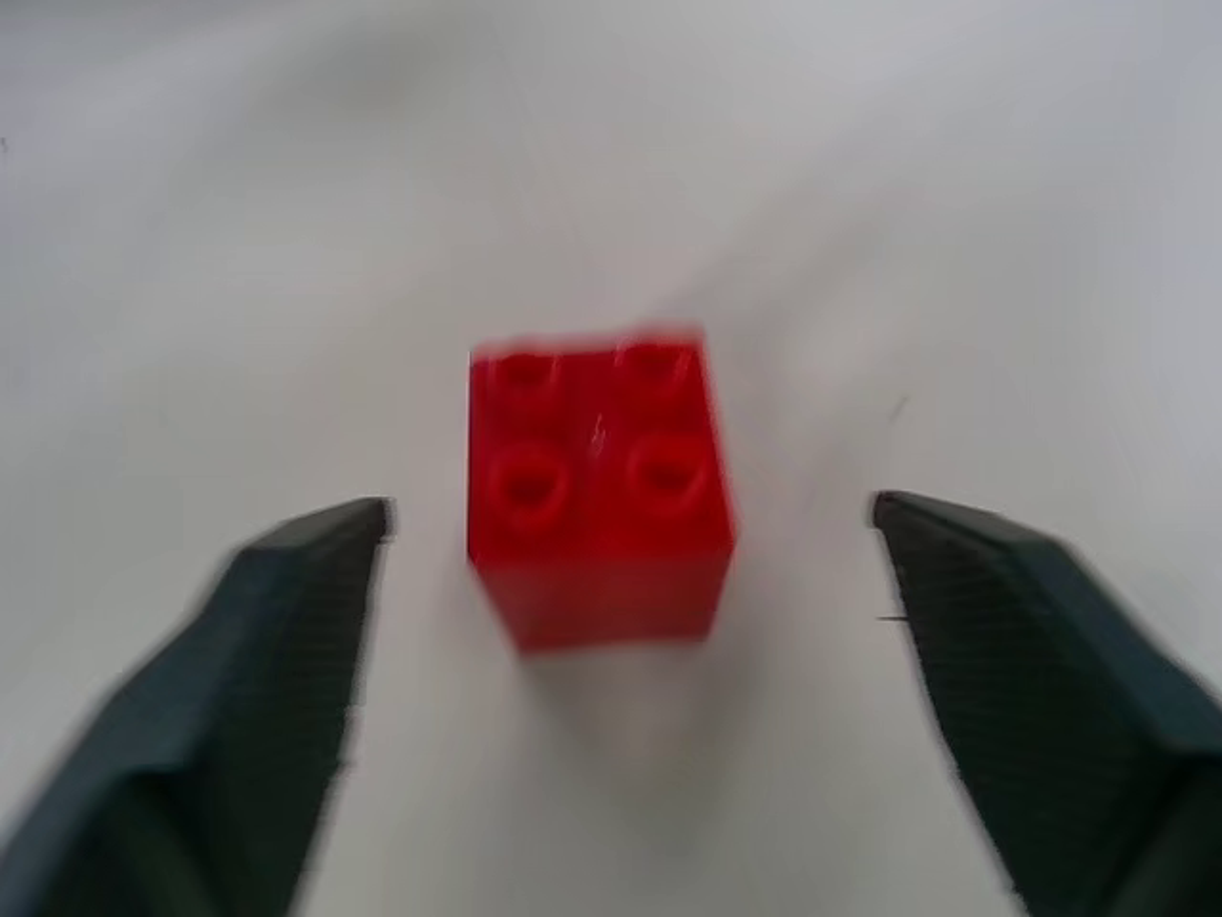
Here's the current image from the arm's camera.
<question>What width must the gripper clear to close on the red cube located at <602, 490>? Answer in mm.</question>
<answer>34 mm</answer>
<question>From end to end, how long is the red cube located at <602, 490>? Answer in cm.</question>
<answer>4.8 cm</answer>
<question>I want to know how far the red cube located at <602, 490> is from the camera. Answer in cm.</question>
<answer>9.9 cm</answer>
